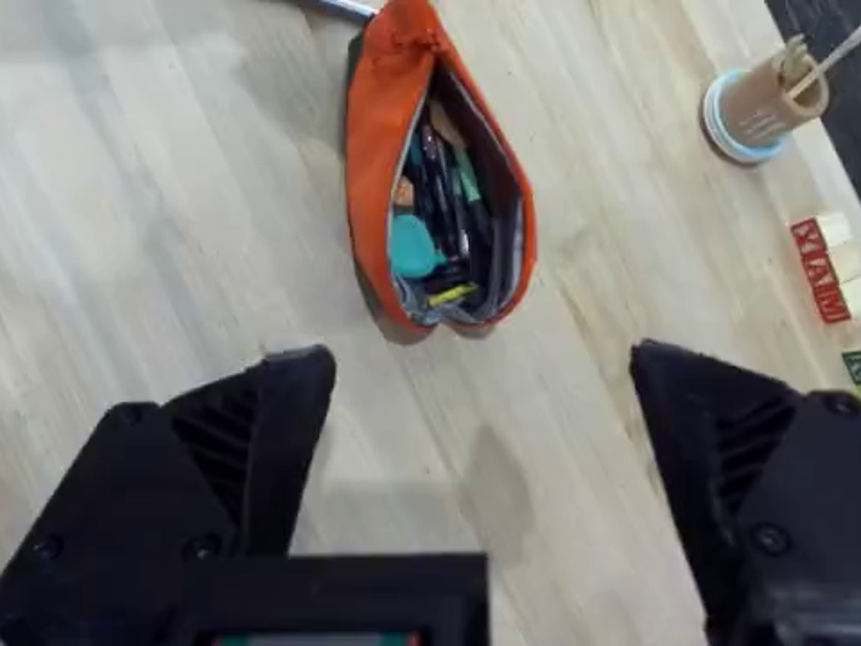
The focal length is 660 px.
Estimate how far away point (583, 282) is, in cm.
50.5
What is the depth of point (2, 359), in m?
0.386
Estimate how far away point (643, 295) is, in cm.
51.9
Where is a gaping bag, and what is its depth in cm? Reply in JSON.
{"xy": [436, 180], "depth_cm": 44.2}
